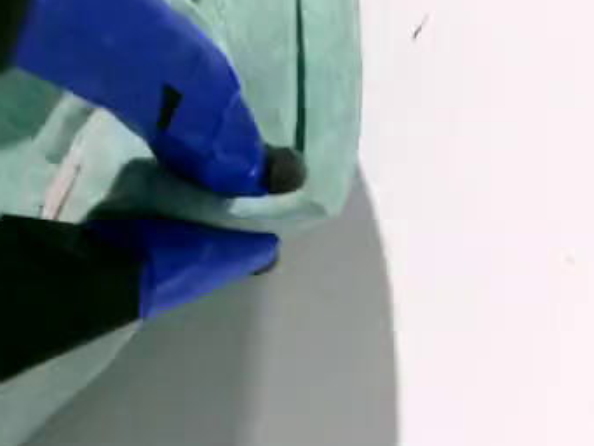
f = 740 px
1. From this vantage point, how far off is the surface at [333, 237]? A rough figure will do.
17 centimetres
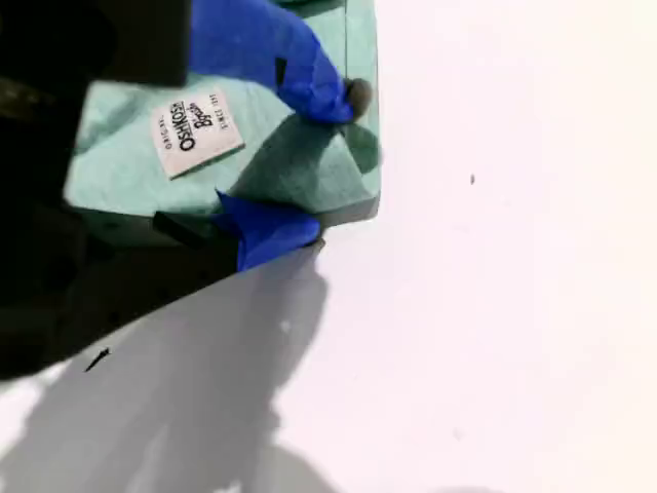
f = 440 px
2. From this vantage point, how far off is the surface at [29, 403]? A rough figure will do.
11 centimetres
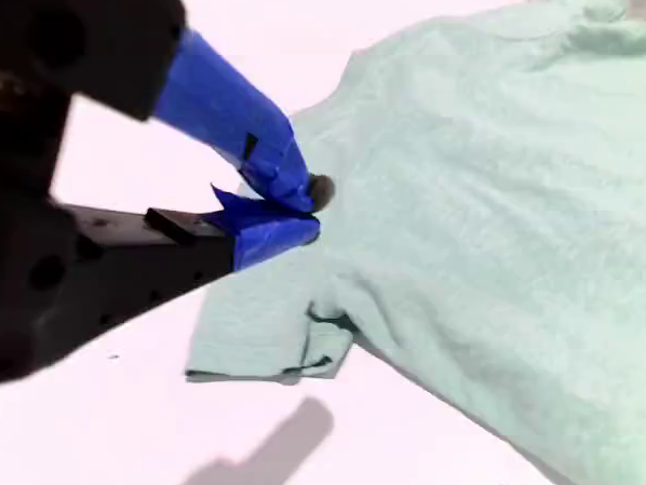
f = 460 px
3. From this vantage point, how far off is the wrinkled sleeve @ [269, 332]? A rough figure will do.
19 centimetres
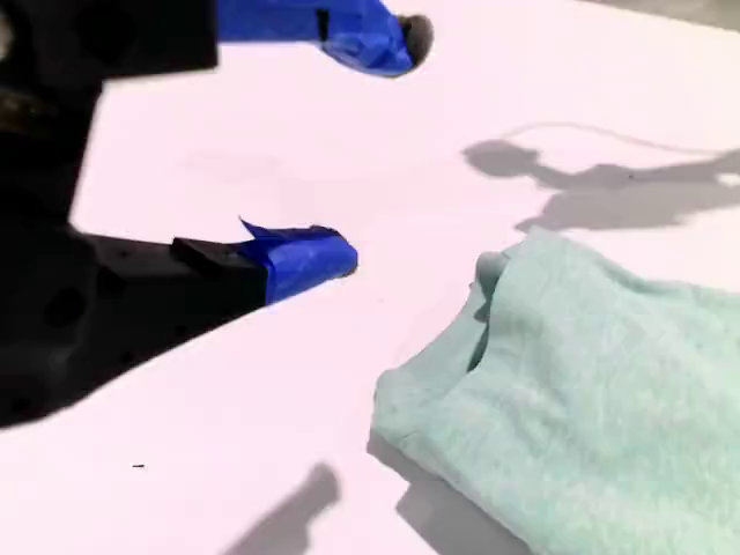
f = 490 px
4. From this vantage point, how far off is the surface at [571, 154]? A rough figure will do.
29 centimetres
